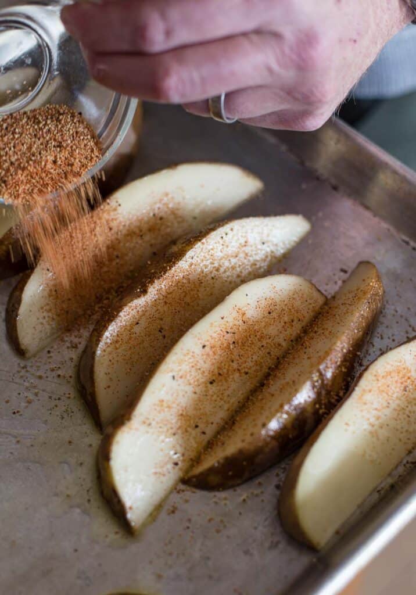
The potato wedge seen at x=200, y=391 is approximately 0.032 m in width.
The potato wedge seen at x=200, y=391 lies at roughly 0.346 m from the camera.
